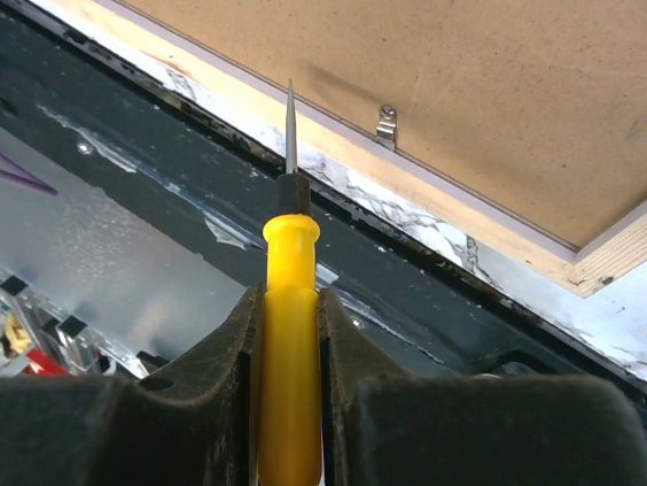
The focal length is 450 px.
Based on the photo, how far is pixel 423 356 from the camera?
12.07 inches

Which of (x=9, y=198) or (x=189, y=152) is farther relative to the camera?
(x=9, y=198)

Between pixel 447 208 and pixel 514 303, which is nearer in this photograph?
pixel 447 208

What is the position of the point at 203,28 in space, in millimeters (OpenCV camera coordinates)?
(-54, -97, 199)

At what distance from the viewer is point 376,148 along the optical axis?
0.195 m

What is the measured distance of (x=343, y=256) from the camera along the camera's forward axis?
281 mm

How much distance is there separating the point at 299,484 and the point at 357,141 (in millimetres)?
137

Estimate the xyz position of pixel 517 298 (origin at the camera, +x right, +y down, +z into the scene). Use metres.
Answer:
(0.101, 0.029, 0.236)

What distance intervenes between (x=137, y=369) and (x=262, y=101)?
63.3cm

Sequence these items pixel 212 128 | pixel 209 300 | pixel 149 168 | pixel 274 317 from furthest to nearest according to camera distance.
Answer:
pixel 209 300 → pixel 149 168 → pixel 212 128 → pixel 274 317

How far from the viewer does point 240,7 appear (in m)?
0.182

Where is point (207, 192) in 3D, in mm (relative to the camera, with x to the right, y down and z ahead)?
(-80, -34, 305)

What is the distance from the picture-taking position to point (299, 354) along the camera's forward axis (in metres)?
0.117

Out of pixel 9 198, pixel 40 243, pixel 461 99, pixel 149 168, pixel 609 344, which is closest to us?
pixel 461 99

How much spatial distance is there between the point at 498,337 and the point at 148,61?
0.254 metres

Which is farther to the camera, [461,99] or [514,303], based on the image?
[514,303]

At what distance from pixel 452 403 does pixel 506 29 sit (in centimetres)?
14.2

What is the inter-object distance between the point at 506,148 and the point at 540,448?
15.6cm

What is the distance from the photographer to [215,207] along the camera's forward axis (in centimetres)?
31.2

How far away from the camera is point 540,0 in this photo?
130 millimetres

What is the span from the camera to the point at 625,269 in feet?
0.560

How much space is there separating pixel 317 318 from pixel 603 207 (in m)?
0.120

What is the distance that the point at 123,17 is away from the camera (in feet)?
0.685
